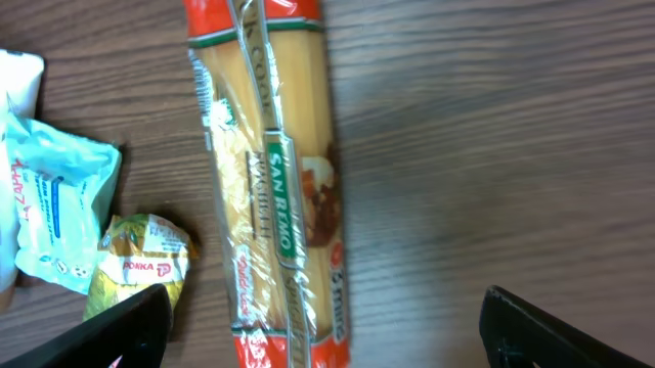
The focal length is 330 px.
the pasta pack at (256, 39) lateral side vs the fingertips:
left
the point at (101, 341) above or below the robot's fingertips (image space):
below
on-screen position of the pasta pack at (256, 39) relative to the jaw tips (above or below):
above
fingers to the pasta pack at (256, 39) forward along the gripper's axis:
10.9 cm
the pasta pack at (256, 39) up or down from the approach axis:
up
